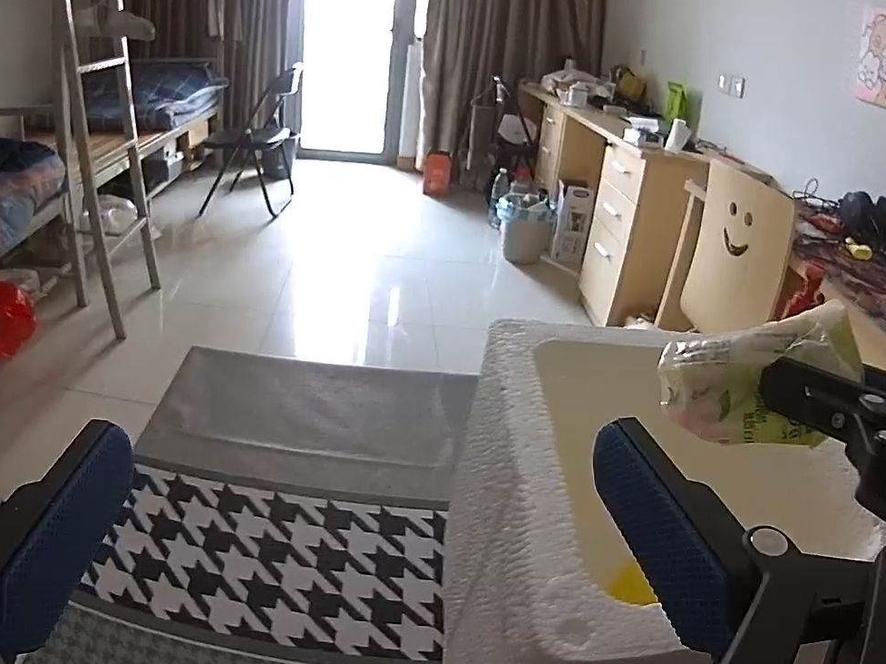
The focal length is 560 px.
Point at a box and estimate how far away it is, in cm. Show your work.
Pixel: (576, 200)
Edges: (565, 265), (578, 185)
Apparent span = √((578 − 565)² + (265 − 185)²) = 81 px
True span ≈ 38.1 cm
Distance from the camera = focal length × true span ÷ apparent span = 560 × 38.1 ÷ 81 = 263.4 cm
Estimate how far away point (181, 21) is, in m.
3.417
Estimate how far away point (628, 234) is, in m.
1.755
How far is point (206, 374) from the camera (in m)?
0.468
